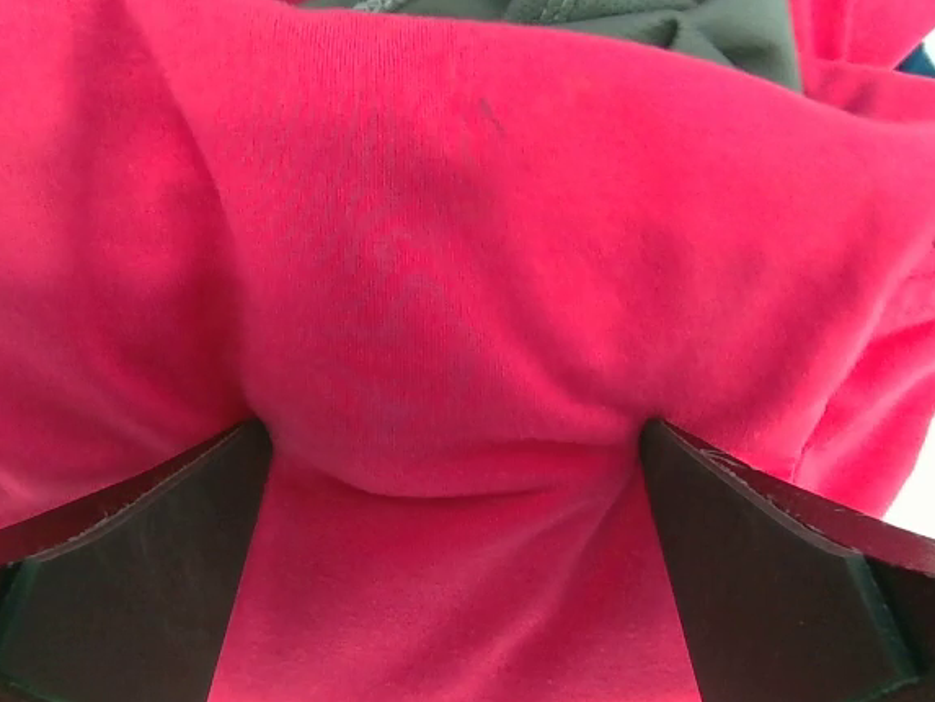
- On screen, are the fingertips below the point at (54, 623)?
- No.
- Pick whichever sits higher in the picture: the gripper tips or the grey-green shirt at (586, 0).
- In the picture, the grey-green shirt at (586, 0) appears higher than the gripper tips.
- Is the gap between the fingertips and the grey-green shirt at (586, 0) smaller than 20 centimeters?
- yes
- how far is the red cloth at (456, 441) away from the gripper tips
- About 1.7 centimeters from the red cloth at (456, 441).
